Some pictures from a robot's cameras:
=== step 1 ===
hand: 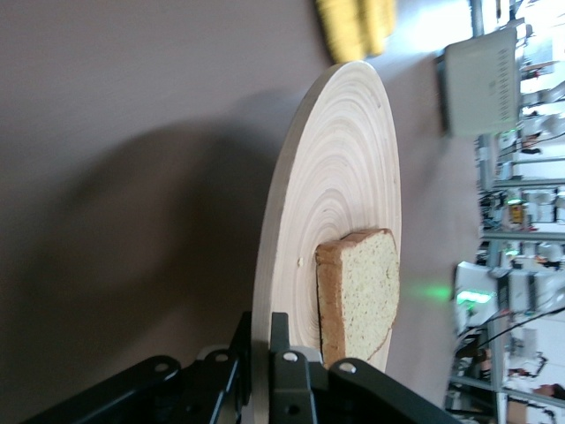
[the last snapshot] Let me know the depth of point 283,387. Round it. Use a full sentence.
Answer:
The distance between the lens and point 283,387 is 10 cm.
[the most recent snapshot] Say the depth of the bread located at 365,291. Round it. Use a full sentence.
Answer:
Looking through the camera, the bread located at 365,291 is about 29 cm away.
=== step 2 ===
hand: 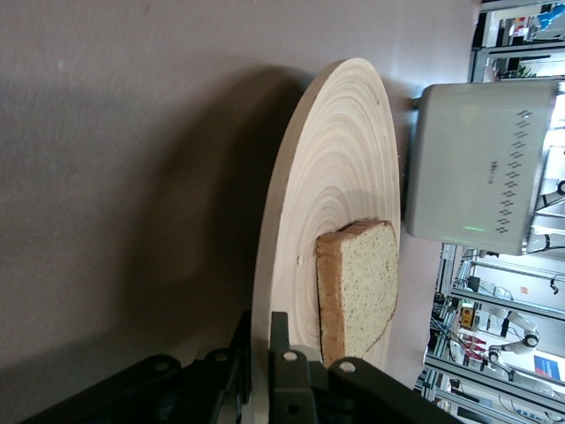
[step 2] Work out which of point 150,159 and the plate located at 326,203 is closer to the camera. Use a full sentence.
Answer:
In the depth comparison of point 150,159 and the plate located at 326,203, the closer one is point 150,159.
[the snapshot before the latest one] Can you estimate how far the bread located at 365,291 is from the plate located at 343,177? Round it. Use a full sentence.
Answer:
The real-world distance between the plate located at 343,177 and the bread located at 365,291 is approximately 10 cm.
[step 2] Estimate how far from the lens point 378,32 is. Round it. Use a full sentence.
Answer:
In camera coordinates, point 378,32 has a depth of 33 cm.
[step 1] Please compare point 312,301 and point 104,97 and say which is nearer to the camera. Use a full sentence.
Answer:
Depth-wise, of point 312,301 and point 104,97, the nearer is point 104,97.
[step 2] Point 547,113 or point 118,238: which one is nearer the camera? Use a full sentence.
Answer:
In the depth comparison of point 547,113 and point 118,238, the closer one is point 118,238.
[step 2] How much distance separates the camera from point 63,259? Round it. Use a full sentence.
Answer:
Point 63,259 lies at roughly 11 cm from the camera.
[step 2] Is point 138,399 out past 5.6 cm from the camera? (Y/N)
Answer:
Y.
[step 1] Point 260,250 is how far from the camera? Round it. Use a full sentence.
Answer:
The camera's distance to point 260,250 comes out to 14 cm.
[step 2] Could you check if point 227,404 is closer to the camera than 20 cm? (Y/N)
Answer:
Y.
